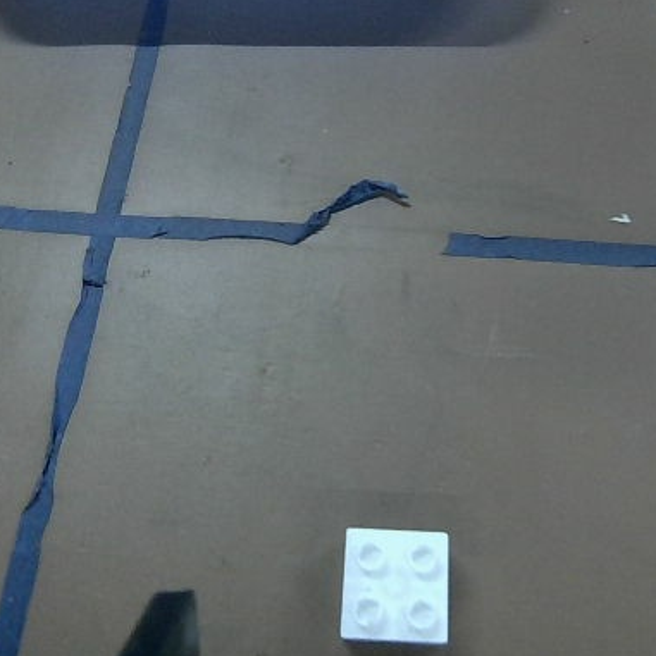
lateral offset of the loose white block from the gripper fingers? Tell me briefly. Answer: Maybe 0.7 cm left.
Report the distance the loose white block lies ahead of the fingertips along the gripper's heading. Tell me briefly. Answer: 7.7 cm ahead.
